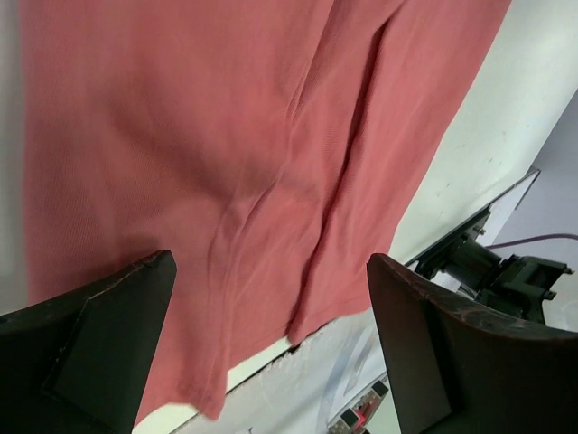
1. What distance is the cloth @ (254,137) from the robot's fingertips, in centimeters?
Close to 5.1 centimeters.
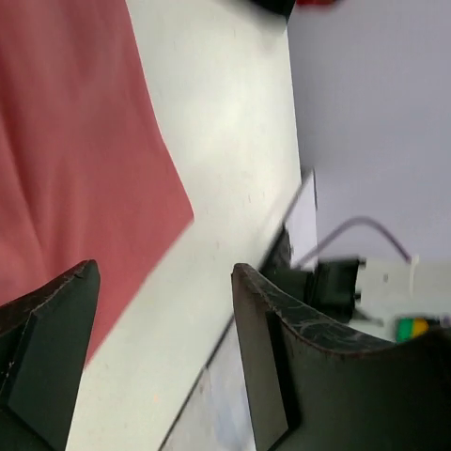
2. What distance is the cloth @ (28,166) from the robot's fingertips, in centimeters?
Close to 10.2 centimeters.
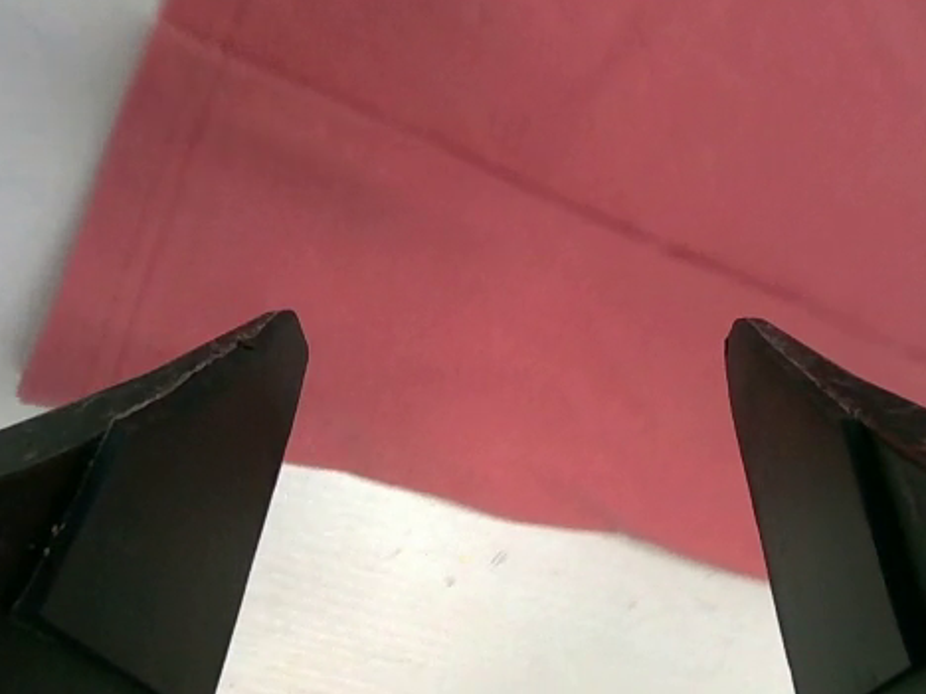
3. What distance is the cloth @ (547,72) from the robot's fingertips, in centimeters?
Close to 12.7 centimeters.
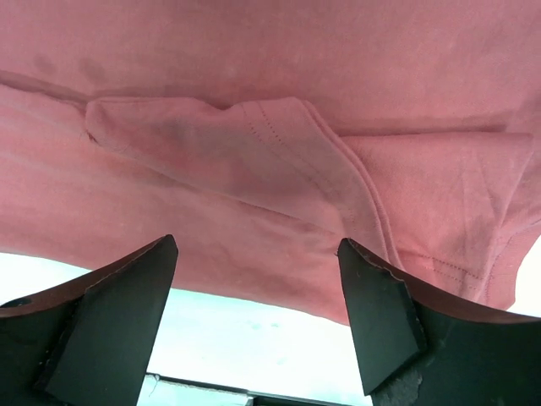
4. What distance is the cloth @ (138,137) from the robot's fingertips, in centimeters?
Close to 7.6 centimeters.
